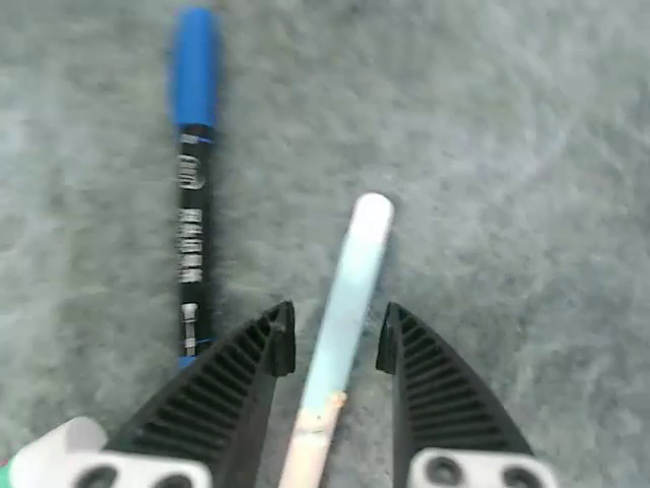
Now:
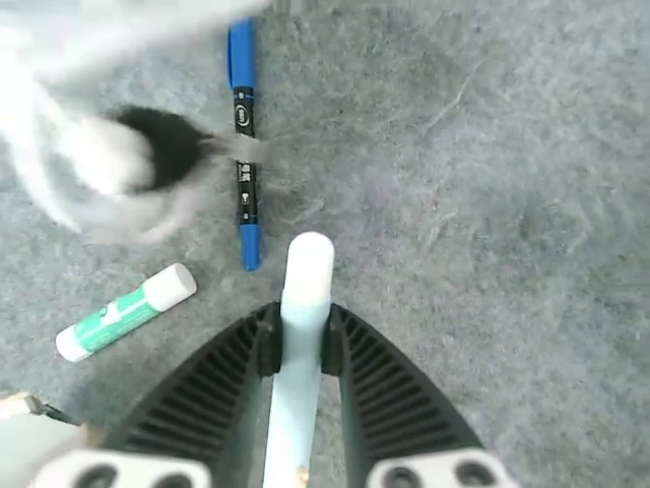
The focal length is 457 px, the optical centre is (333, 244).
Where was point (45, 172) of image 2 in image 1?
out of view
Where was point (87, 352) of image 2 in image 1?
out of view
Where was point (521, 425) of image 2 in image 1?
out of view
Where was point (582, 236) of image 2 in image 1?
out of view
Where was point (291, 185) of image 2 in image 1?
[270, 285]
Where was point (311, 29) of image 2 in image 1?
[308, 33]
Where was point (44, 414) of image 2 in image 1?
out of view
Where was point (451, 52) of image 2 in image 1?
[544, 70]
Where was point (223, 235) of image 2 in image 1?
[156, 367]
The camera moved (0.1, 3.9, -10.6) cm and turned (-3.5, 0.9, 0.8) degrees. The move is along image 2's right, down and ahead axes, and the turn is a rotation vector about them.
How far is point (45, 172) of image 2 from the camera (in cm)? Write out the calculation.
Same point in image 1: out of view, so can't triangulate
Estimated depth ≈ 27.7 cm
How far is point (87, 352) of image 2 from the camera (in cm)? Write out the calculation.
Same point in image 1: out of view, so can't triangulate
Estimated depth ≈ 27.0 cm
